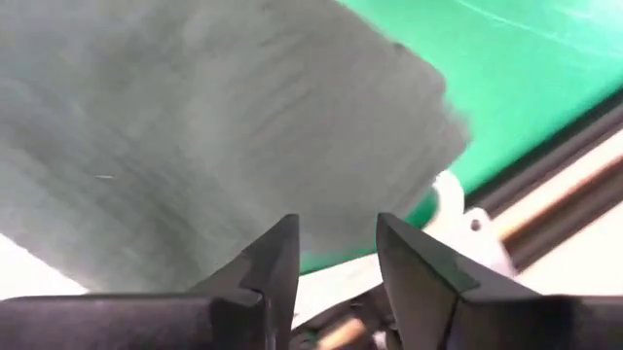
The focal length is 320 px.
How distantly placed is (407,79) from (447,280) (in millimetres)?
176

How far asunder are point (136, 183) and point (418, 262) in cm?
18.2

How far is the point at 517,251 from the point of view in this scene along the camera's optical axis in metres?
0.240

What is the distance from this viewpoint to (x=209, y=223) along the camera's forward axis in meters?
0.211

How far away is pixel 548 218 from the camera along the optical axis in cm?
24.2

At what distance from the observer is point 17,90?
0.566ft

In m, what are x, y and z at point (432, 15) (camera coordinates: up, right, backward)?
(0.108, 0.080, -0.209)

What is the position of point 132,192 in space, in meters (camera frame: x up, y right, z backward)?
(-0.010, -0.113, -0.198)

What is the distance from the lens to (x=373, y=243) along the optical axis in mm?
231

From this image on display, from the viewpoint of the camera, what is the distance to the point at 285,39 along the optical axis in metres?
0.196

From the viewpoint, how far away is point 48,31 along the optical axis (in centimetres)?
17.0

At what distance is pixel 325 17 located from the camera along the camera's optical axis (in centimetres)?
19.8

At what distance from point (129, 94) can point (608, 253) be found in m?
0.380

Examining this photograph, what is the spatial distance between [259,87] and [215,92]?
27 millimetres

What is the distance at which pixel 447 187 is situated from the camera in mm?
222

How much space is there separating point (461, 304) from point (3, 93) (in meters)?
0.237

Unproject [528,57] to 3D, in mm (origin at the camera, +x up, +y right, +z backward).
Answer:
(86, 156, -225)

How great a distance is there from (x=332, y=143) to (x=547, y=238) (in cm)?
18.5
